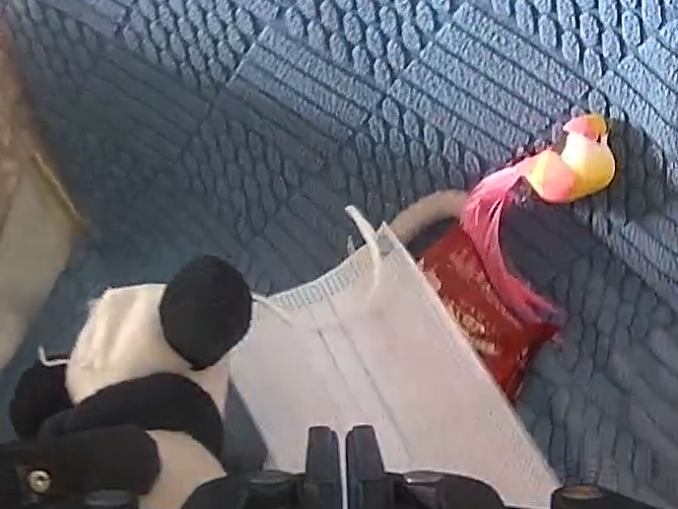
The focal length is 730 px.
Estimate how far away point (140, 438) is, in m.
0.187
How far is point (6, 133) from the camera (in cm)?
36.5
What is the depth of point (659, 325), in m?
0.296
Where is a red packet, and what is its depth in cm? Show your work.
Location: (505, 340)
Edges: (426, 252), (529, 359)
Span in the image = sqrt((529 - 426)**2 + (359 - 252)**2) = 149 px
True span ~ 6.2 cm
Distance from the camera = focal length * true span / span in the image = 730 * 6.2 / 149 = 30.4 cm
